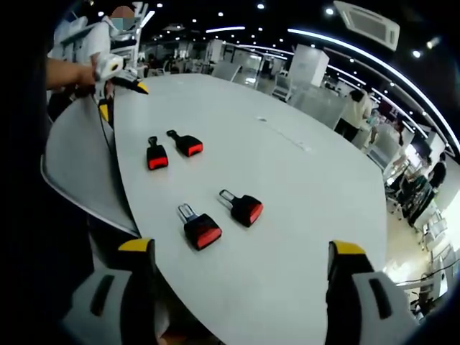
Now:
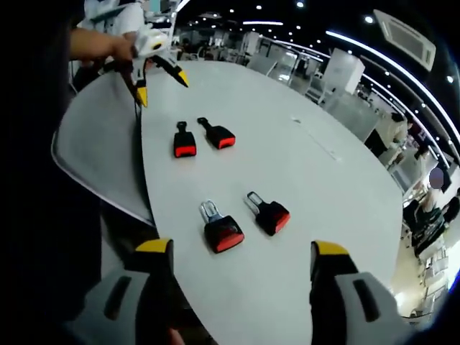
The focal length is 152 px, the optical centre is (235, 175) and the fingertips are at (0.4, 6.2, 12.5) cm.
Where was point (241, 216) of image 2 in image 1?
[217, 213]
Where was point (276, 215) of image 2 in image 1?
[249, 207]
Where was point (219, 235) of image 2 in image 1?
[198, 233]
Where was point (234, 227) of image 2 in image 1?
[211, 223]
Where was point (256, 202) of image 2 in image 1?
[229, 198]
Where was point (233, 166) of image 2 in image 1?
[204, 170]
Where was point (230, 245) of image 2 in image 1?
[210, 241]
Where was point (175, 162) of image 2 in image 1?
[150, 173]
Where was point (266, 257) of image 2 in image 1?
[246, 248]
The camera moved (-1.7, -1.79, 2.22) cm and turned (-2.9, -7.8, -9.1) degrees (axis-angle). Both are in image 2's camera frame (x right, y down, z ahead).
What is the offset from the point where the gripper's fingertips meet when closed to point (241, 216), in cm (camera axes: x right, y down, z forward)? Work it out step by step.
Same point in image 1: (217, 213)
Lens distortion: small
With the camera's turn undone = (217, 213) rotated by (2.9, 7.8, 9.1) degrees = (233, 203)
Parallax in y = 203 - 216 = -13 px
Pixels from centre = 203 - 175 = 28 px
Depth = (focal length · move down - pixels from centre · move ahead) / parallax = (152 · (-1.79) - 28 · 2.22) / (-13) = (-272.08 - 62.16) / (-13) = -334.24 / (-13) = 25.7 cm
Right of the camera ≈ 1.1 cm
Down from the camera ≈ 7.1 cm
Offset = (right, down, depth) - fingertips = (1.1, 7.1, 25.7) - (0.4, 6.2, 12.5) = (0.7, 0.9, 13.2) cm
Between the fingers? no
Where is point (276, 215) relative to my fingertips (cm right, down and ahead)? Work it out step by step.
Same point in image 1: (249, 207)
Lens distortion: too large to triangulate
Depth ≈ 24.3 cm
Right of the camera ≈ 6.9 cm
Down from the camera ≈ 6.8 cm
Offset = (right, down, depth) - fingertips = (6.9, 6.8, 24.3) - (0.4, 6.2, 12.5) = (6.5, 0.6, 11.8) cm
Between the fingers? no
